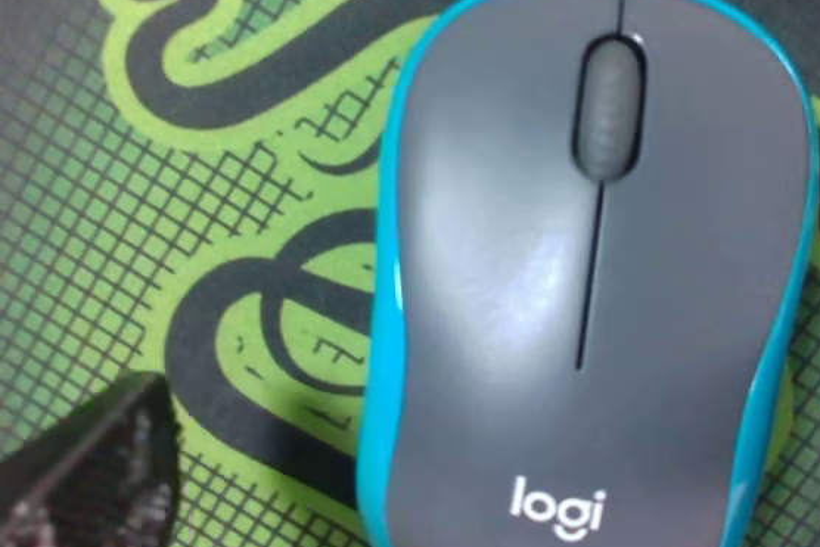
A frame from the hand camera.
Where does the mouse sit relative to the end effector, in its frame, along all three axes? Reply in plain English.
Estimate: 11 millimeters to the right, 33 millimeters up and 1 millimeter forward.

